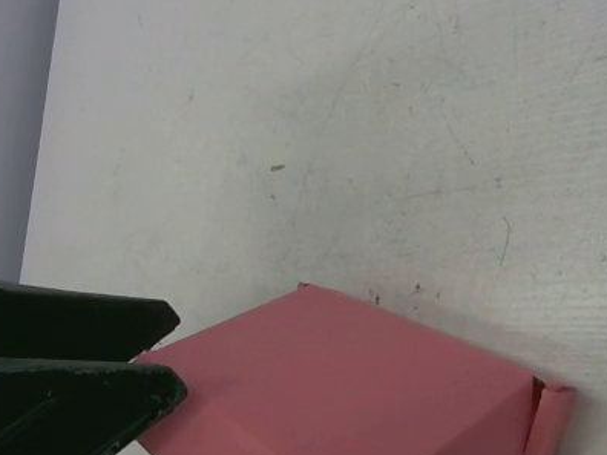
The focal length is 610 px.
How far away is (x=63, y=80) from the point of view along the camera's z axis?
0.618 m

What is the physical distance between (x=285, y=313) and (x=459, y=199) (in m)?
0.085

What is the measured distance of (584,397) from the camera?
0.619ft

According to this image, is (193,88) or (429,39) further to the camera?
(193,88)

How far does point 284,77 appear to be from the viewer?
1.136 feet

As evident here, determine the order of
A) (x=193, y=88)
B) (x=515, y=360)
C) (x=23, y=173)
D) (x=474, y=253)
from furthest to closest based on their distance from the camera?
(x=23, y=173) > (x=193, y=88) > (x=474, y=253) > (x=515, y=360)

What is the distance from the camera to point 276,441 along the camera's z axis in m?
0.167

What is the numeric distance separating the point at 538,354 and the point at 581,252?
3.9 cm

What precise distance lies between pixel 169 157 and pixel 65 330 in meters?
0.197

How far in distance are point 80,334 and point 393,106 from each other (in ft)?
0.550

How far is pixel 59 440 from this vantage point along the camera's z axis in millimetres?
178

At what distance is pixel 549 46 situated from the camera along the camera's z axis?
225 mm

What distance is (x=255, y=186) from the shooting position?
34.8 cm

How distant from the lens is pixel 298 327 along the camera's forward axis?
0.237m

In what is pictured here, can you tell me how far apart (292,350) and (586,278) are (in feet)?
0.350

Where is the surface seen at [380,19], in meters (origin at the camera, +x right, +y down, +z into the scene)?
(0.038, -0.101, 0.297)

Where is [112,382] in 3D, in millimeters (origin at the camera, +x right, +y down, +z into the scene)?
(-56, 46, 182)

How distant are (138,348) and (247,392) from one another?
85 millimetres

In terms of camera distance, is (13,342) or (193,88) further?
(193,88)

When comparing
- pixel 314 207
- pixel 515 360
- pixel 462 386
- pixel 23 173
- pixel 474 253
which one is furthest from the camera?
pixel 23 173

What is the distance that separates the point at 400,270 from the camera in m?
0.258

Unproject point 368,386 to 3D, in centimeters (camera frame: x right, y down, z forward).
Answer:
(2.1, 5.1, 19.1)

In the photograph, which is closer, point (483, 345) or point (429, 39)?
point (483, 345)
